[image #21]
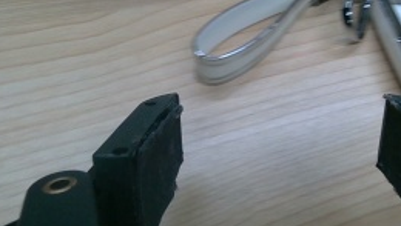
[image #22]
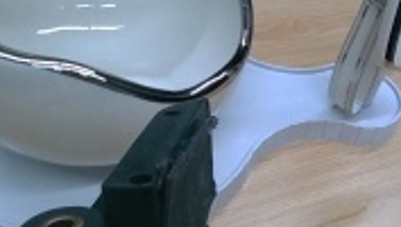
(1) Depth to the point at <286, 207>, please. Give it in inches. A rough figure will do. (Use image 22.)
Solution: 10 inches, roughly.
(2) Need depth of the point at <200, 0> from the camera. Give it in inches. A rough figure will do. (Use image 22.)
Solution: Looks like 10 inches.
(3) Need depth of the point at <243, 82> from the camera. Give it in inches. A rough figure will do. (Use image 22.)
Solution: Maybe 11 inches.
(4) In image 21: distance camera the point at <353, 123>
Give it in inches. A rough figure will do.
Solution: I'd estimate 5 inches.
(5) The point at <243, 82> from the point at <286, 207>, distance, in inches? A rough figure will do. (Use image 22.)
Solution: My estimate is 3 inches.
